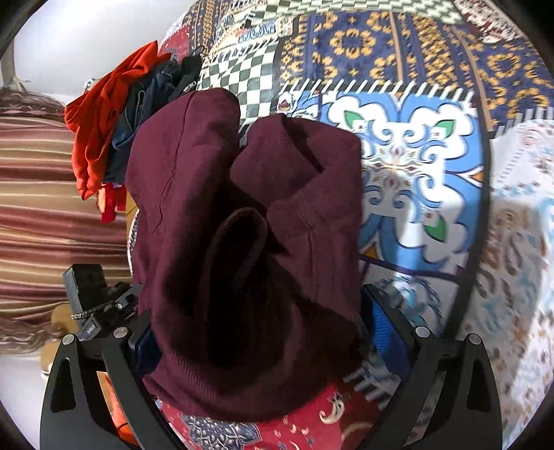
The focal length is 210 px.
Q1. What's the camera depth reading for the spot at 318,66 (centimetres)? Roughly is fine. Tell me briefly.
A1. The spot at 318,66 has a depth from the camera of 14 cm.

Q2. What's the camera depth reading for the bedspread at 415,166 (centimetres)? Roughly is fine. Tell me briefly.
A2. The bedspread at 415,166 has a depth from the camera of 11 cm.

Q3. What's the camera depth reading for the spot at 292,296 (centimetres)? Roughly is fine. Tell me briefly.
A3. The spot at 292,296 has a depth from the camera of 8 cm.

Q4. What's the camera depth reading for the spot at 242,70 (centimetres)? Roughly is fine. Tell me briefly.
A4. The spot at 242,70 has a depth from the camera of 17 cm.

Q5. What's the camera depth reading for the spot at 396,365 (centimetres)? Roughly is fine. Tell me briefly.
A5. The spot at 396,365 has a depth from the camera of 6 cm.

